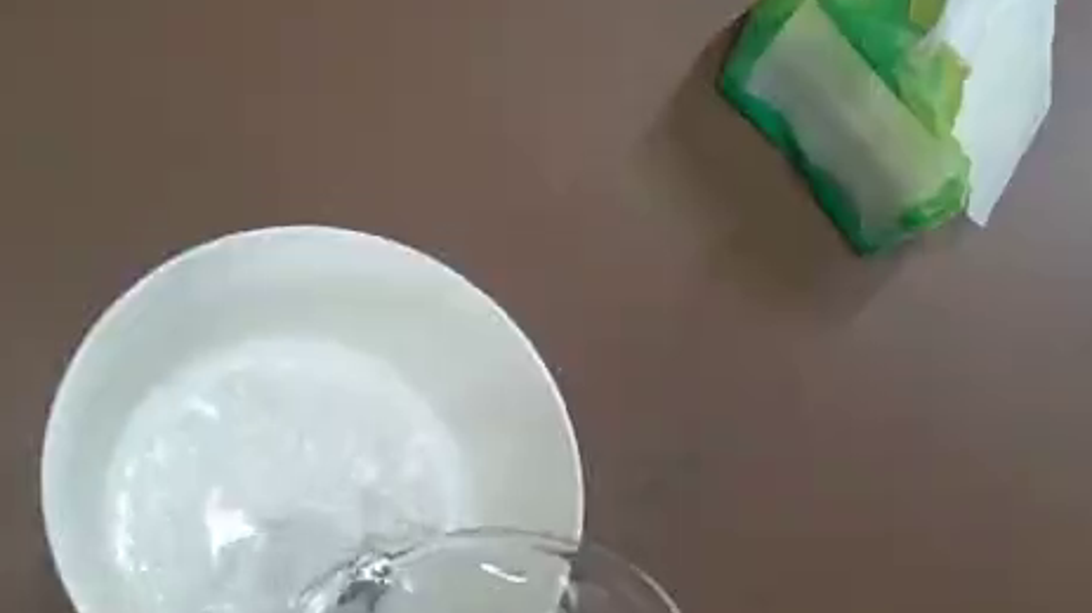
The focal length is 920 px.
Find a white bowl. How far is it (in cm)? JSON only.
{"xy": [300, 397], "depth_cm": 23.8}
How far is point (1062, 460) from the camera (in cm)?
39.6
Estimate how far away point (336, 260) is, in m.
0.220
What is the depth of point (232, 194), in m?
0.258
